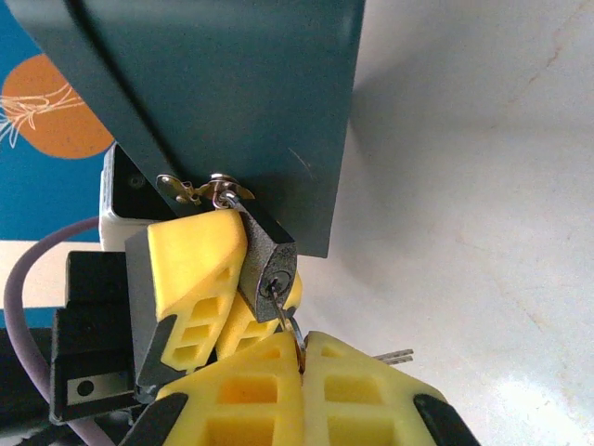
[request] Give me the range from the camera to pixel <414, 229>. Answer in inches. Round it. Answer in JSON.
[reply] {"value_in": 8}
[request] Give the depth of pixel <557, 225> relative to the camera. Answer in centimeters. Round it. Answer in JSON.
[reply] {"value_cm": 13}
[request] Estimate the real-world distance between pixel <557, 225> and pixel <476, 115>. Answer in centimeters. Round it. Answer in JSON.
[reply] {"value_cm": 6}
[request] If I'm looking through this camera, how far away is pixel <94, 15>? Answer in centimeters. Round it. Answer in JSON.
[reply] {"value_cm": 8}
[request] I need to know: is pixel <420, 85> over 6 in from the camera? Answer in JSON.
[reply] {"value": true}
